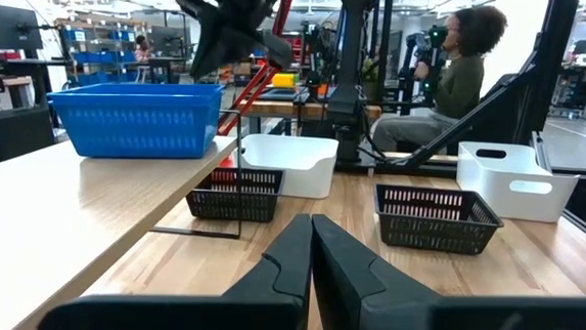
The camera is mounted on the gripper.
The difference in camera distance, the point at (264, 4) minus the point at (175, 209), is -5.2 inches.
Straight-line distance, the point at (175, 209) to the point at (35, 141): 125.5 inches.
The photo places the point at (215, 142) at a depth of 16.1 inches.
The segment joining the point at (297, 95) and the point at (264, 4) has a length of 56.2 inches.
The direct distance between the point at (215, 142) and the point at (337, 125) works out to 15.2 inches.
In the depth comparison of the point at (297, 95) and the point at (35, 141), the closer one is the point at (297, 95).
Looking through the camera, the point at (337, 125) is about 29.0 inches away.
